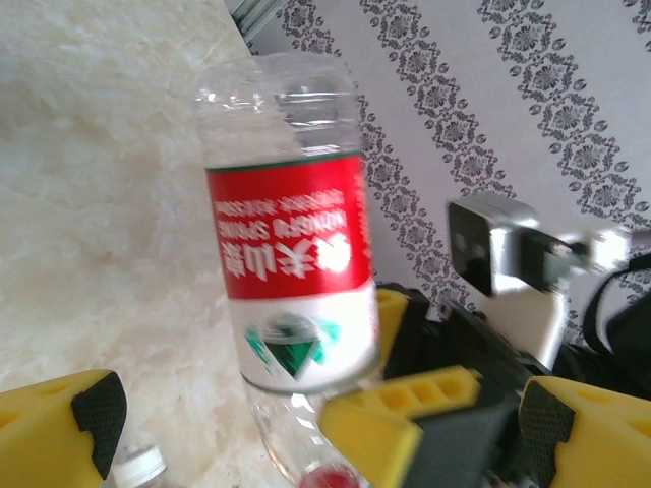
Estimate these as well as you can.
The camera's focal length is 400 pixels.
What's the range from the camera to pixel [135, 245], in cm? around 36.3 cm
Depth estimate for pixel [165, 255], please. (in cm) around 38.3 cm
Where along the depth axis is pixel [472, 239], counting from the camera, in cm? around 19.0 cm
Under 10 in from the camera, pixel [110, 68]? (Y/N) N
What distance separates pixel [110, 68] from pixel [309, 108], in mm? around 381 mm
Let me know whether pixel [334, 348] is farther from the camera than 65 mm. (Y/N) Y
